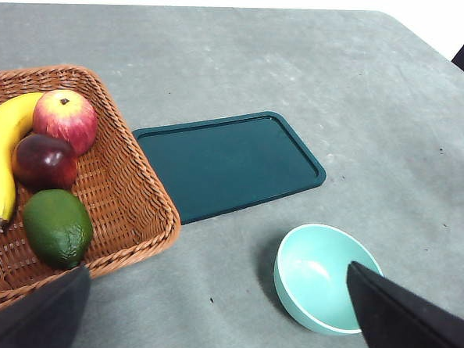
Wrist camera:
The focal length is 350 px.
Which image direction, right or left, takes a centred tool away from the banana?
right
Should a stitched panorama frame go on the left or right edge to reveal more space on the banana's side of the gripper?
left
